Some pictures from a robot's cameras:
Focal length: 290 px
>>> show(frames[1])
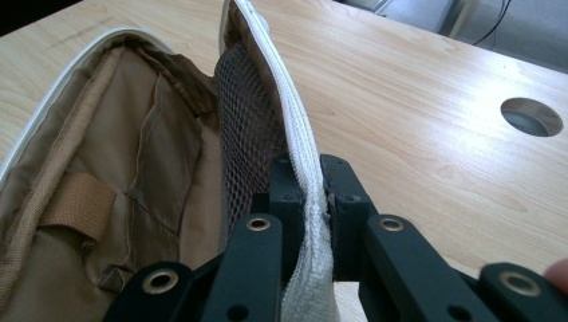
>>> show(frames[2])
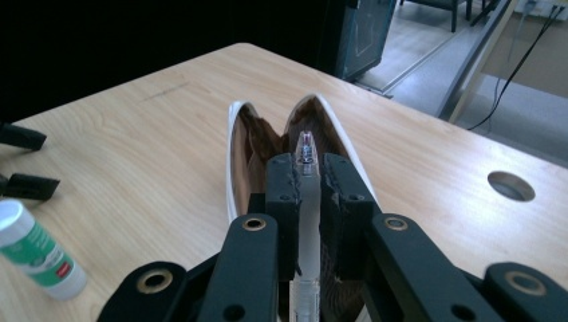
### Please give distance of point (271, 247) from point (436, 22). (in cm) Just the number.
353.1

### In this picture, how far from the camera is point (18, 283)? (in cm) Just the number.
24.1

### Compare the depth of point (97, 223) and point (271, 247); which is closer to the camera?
point (271, 247)

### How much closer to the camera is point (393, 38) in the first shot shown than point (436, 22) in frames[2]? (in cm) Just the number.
256.9

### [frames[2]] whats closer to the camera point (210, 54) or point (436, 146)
point (436, 146)

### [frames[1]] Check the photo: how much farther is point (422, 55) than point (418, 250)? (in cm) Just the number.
25.8

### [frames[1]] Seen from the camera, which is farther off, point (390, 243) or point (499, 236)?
point (499, 236)

